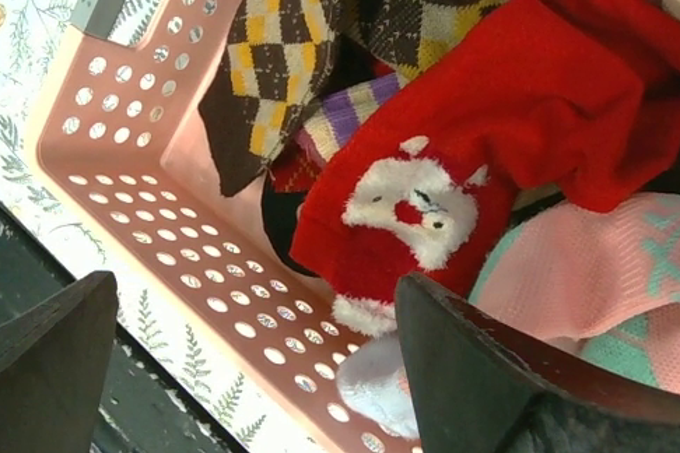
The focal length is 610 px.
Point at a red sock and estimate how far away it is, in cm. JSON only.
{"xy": [560, 99], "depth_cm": 18.5}
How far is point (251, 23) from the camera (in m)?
0.264
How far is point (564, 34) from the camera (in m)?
0.179
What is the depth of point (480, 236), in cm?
20.4
